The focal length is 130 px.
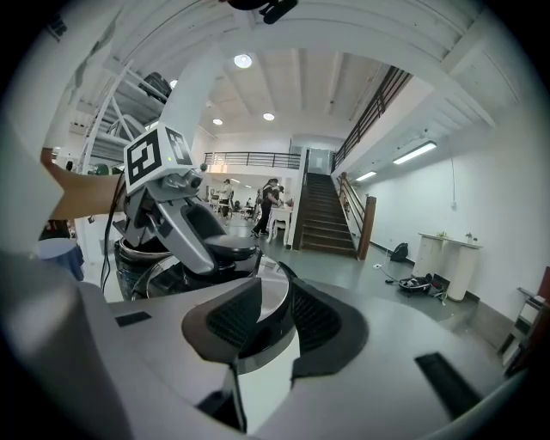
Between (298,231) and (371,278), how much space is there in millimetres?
1498

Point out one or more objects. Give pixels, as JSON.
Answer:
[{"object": "pot", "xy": [133, 258]}]

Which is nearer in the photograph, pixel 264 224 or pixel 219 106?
pixel 264 224

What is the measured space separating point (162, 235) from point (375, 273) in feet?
8.105

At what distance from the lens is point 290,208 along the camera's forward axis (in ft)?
9.167

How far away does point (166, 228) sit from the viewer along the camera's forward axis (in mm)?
111

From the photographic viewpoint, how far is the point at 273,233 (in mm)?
3106

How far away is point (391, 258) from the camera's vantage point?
90.88 inches

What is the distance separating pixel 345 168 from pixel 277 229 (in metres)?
3.118

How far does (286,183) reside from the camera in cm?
611.6

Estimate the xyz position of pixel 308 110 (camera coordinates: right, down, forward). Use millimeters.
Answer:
(1730, -5757, 5865)

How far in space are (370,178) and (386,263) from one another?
11.328 ft

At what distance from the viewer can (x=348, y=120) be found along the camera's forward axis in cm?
564.8

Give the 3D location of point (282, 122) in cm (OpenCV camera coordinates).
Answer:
(32.5, -517.3, 631.1)

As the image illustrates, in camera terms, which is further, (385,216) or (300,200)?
(385,216)

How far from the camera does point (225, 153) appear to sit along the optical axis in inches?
270.09

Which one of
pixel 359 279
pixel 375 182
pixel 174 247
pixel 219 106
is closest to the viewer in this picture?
pixel 174 247

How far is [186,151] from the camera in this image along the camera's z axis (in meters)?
0.155
